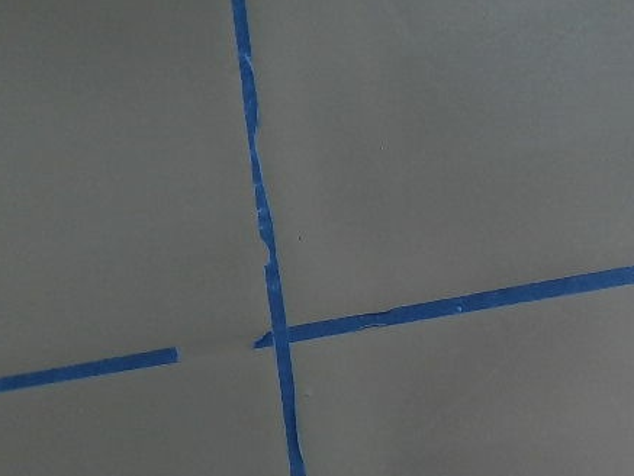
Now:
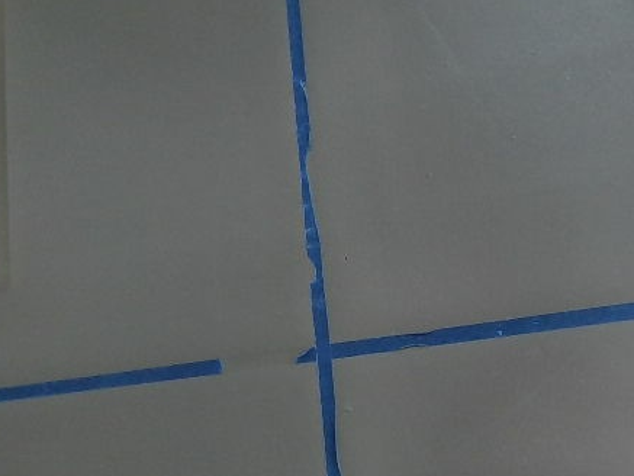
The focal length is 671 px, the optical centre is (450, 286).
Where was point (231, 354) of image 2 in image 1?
[186, 342]
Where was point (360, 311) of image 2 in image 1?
[316, 292]
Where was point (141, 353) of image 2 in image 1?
[95, 344]
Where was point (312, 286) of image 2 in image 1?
[266, 268]
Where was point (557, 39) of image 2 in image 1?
[509, 1]
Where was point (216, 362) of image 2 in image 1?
[172, 350]
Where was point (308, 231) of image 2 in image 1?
[260, 211]
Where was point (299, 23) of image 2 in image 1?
out of view
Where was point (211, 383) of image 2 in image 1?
[167, 372]
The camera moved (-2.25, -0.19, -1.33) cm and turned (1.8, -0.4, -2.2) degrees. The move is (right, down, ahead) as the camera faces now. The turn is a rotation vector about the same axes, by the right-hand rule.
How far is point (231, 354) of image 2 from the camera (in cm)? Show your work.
Same point in image 1: (186, 342)
Lens distortion: small
Without the rotation = (186, 342) rotated by (-1.8, 0.4, 2.2) degrees = (188, 353)
Shift in x = 188 - 231 = -43 px
Pixels from centre = 188 - 450 = -262 px
Depth = (focal length * move right - pixels from centre * move ahead) / shift = (671 * (-2.25) - (-262) * (-1.33)) / (-43) = (-1509.75 - 348.46) / (-43) = -1858.21 / (-43) = 43.2 cm
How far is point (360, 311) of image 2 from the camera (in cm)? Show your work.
Same point in image 1: (316, 292)
Lens distortion: small
Without the rotation = (316, 292) rotated by (-1.8, 0.4, 2.2) degrees = (320, 308)
Shift in x = 320 - 360 = -40 px
Pixels from centre = 320 - 450 = -130 px
Depth = (focal length * move right - pixels from centre * move ahead) / shift = (671 * (-2.25) - (-130) * (-1.33)) / (-40) = (-1509.75 - 172.9) / (-40) = -1682.65 / (-40) = 42.1 cm
